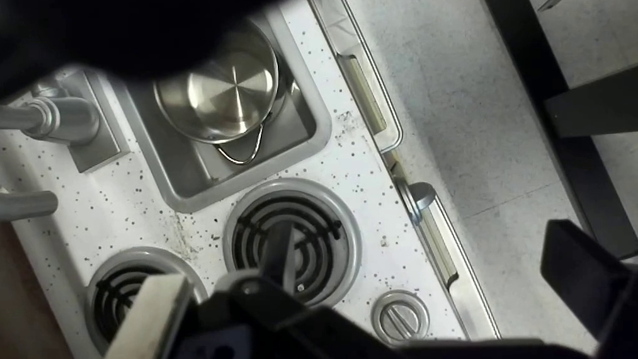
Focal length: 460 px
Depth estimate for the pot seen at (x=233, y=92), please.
48.9 centimetres
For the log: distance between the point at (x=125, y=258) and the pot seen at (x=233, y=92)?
20.2 centimetres
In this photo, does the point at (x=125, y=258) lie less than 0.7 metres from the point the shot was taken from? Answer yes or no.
Yes
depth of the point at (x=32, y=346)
48.2 centimetres
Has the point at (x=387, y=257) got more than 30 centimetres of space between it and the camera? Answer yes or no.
Yes
